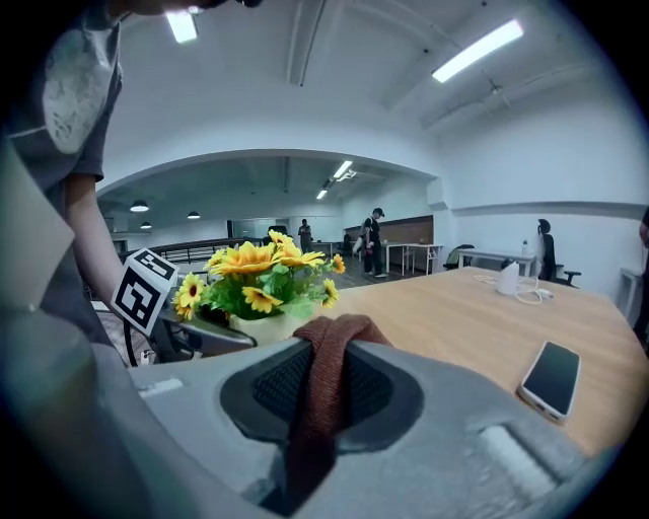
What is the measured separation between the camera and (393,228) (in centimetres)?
429.2

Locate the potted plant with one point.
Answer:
[267, 280]

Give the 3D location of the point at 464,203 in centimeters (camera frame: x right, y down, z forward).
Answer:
(256.0, -103.0, 215.6)

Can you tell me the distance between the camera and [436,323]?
0.871 feet

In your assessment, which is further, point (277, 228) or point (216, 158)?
point (277, 228)

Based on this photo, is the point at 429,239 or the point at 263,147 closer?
the point at 263,147

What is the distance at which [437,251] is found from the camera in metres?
2.802

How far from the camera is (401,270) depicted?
3766 mm

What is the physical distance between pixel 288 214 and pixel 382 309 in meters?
5.289

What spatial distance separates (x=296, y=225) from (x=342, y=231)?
1.697m

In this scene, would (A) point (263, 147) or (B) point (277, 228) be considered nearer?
(A) point (263, 147)

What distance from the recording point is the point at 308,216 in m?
5.312

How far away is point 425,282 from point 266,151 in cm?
223.5

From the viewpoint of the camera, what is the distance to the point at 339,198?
549.3cm

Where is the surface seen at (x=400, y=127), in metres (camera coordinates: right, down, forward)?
(1.309, -2.353, 2.063)

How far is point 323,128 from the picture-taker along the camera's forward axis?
1768mm

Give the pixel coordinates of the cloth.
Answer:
[322,405]

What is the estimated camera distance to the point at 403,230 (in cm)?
393.6

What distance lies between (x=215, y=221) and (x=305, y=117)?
15.116ft
